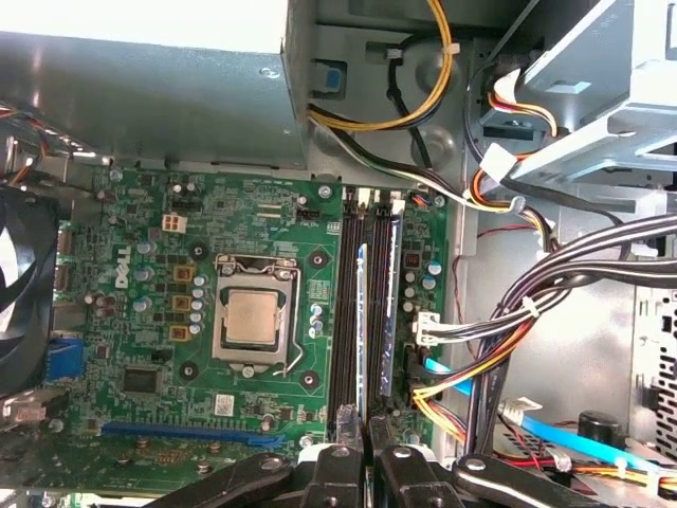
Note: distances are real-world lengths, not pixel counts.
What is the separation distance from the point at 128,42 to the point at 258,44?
0.04 metres

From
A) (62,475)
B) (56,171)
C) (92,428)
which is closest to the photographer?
(62,475)

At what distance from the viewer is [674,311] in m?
0.27

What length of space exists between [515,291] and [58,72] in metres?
0.23

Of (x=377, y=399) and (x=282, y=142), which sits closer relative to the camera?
(x=282, y=142)

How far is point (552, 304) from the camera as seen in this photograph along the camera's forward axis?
0.21 m

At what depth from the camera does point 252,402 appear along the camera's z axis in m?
0.26

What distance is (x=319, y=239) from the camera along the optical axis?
0.27 m

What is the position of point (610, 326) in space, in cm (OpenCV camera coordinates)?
(19.0, 4.6, 28.8)

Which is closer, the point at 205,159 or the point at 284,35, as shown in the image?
the point at 284,35

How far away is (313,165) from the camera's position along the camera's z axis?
0.915 feet

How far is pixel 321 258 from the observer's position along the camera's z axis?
0.27m

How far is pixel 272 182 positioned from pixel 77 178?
0.376 ft

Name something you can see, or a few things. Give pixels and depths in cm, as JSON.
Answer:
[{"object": "look-alike dark strip", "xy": [386, 297], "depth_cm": 25.4}, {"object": "black fan", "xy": [21, 287], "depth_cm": 20.0}, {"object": "processor socket", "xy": [252, 323], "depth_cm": 25.8}, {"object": "green motherboard", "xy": [160, 266], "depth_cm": 26.3}, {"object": "metal drive cage", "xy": [614, 74], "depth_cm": 19.8}]

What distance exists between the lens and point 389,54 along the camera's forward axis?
0.28 m

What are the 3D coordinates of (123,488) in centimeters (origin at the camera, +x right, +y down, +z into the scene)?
(-9.9, 10.6, 19.2)

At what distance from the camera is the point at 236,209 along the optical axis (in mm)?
266

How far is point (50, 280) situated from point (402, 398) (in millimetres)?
208
